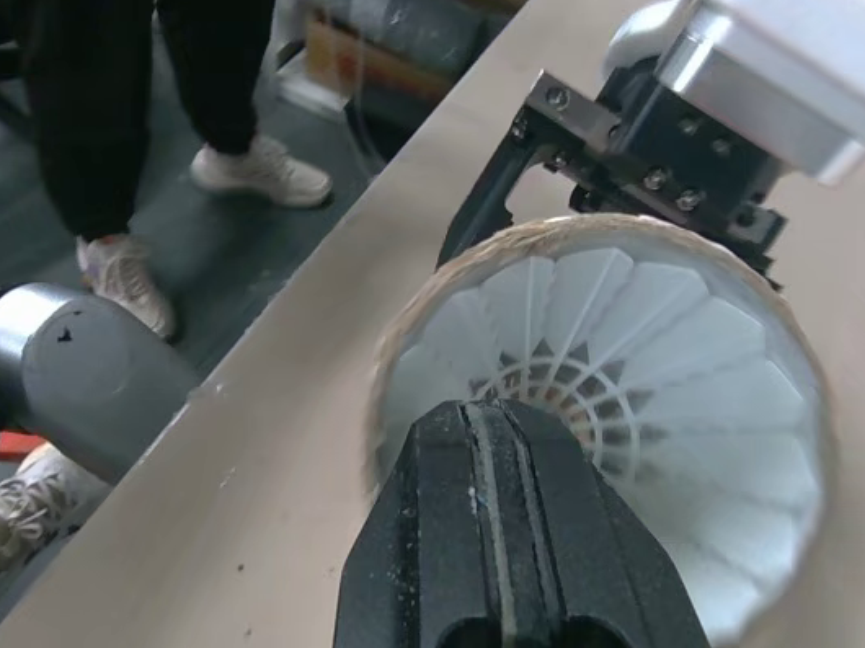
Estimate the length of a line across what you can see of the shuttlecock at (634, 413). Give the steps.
Real size ≈ 7.4 cm
Opposite edges: (392, 322), (827, 487)
Size in the image = √((827 - 392)² + (487 - 322)²) = 465 px
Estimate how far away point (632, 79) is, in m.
0.165
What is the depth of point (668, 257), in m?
0.104
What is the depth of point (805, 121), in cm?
11.3
